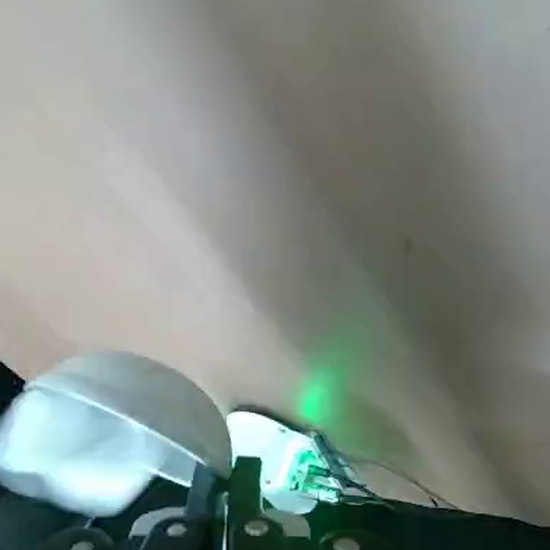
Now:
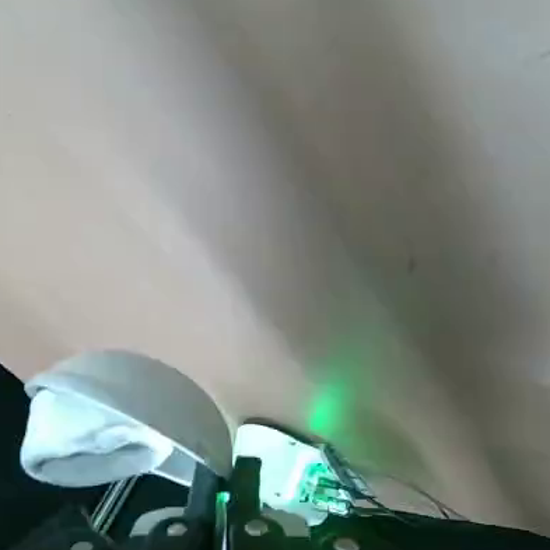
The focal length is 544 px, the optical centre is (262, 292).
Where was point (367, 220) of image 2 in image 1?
[364, 204]
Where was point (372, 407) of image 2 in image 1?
[365, 396]
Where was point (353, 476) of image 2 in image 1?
[343, 464]
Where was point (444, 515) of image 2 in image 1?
[433, 504]
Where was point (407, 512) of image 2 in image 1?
[397, 500]
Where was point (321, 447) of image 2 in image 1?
[311, 435]
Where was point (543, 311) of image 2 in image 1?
[541, 299]
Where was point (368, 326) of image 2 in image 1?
[362, 313]
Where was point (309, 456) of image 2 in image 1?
[300, 444]
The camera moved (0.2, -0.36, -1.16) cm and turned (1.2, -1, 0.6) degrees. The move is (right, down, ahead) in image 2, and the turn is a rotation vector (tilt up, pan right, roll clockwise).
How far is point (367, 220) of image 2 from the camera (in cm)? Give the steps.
In image 1: (364, 204)
Lens distortion: small
Corrected for the turn = (364, 204) rotated by (-1.2, 1, -0.6) degrees = (373, 214)
Disparity in x = 373 - 367 = 6 px, too small to triangulate
Depth: about 46.0 cm
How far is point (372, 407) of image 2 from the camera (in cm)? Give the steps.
In image 1: (365, 396)
Lens distortion: small
Corrected for the turn = (365, 396) rotated by (-1.2, 1, -0.6) degrees = (376, 407)
Disparity in x = 376 - 372 = 4 px, too small to triangulate
Depth: about 67.3 cm
